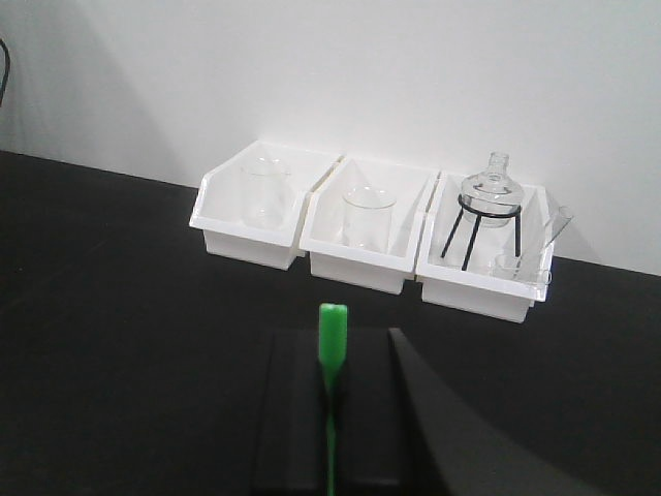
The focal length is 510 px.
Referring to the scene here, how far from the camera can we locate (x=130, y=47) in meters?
0.883

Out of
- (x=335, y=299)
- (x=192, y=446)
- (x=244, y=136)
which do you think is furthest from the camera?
(x=244, y=136)

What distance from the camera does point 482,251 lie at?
69.5cm

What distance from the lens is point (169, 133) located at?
936mm

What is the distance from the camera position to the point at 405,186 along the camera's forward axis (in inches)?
32.95

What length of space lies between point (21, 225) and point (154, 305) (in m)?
0.318

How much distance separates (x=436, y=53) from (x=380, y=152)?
0.571 ft

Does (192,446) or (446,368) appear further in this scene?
(446,368)

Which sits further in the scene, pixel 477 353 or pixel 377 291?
pixel 377 291

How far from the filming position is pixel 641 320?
67.8cm

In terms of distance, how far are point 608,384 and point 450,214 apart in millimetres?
304

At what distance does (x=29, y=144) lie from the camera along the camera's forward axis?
41.00 inches

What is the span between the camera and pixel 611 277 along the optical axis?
771 mm

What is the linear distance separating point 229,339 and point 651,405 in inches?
18.23

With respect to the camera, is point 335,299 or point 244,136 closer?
point 335,299

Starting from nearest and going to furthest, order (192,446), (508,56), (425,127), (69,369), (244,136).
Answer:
1. (192,446)
2. (69,369)
3. (508,56)
4. (425,127)
5. (244,136)

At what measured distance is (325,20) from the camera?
2.529 feet

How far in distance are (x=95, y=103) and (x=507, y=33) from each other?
2.377ft

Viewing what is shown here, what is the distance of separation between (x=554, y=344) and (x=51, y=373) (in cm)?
56.6

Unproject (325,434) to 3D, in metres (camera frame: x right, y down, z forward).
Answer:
(-0.001, 0.034, 0.084)

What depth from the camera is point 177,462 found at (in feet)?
1.453

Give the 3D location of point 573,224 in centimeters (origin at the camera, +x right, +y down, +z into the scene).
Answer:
(38.0, -1.1, 79.6)

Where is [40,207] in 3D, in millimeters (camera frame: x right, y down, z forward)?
(-479, -41, 854)
